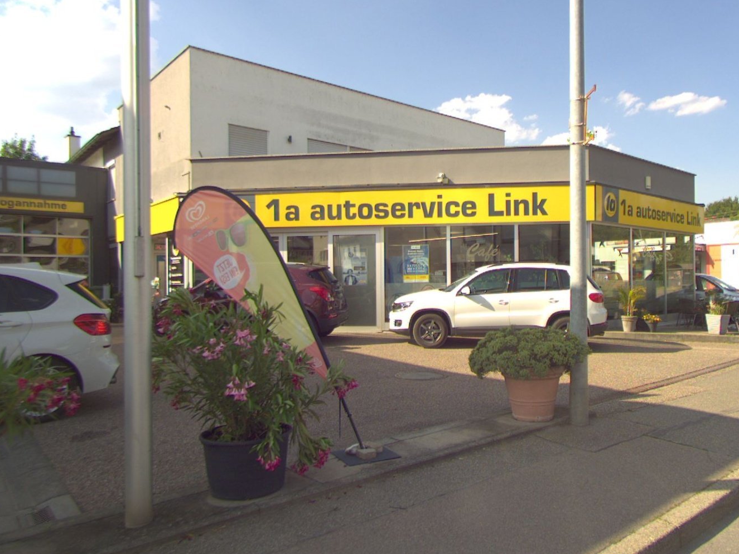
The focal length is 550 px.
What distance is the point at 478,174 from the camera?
1271 centimetres

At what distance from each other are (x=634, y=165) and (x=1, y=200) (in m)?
19.2

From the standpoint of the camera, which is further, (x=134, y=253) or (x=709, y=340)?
(x=709, y=340)

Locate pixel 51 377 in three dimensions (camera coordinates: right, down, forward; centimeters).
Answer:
(-327, 100, 591)

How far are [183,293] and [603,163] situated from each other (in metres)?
11.4

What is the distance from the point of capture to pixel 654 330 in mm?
12002

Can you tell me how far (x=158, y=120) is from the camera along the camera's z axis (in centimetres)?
295

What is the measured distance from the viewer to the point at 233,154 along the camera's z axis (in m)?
14.8

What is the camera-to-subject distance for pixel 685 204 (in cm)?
1485

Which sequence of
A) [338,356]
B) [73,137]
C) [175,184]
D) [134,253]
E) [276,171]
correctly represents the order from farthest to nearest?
1. [73,137]
2. [175,184]
3. [276,171]
4. [338,356]
5. [134,253]

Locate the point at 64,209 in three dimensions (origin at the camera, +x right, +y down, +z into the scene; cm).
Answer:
(-1043, -224, 1962)

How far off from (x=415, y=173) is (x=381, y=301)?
302 cm

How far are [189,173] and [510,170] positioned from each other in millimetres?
7811

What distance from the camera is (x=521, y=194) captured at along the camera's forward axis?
12.4 metres

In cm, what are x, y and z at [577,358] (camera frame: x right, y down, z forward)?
(354, 134, 923)

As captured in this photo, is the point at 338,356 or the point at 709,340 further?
the point at 709,340

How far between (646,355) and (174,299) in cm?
861

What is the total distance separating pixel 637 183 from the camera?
13.6m

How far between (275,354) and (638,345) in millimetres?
7147

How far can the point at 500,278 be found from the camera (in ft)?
34.7

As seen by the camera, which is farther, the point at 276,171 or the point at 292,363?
the point at 276,171

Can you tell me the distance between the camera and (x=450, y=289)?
10.7 metres

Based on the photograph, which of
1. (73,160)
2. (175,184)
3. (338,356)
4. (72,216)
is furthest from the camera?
(73,160)
